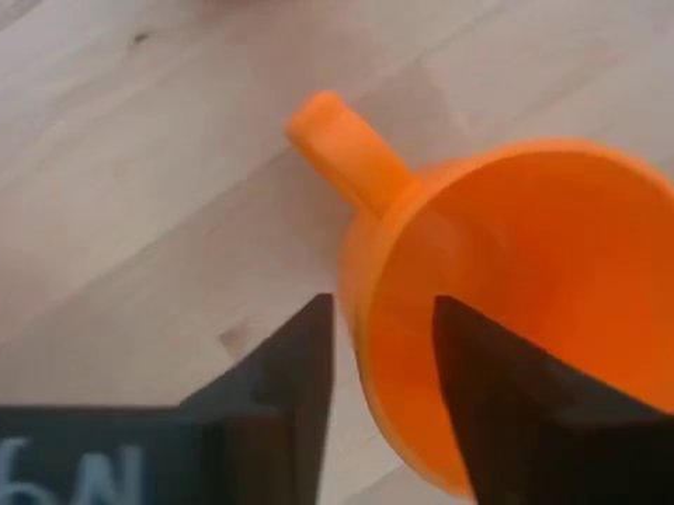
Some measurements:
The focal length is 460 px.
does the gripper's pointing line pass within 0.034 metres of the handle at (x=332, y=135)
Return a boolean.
false
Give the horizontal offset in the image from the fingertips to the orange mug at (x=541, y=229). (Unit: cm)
right: 5.3 centimetres
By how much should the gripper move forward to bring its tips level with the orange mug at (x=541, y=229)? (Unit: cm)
approx. 3.9 centimetres
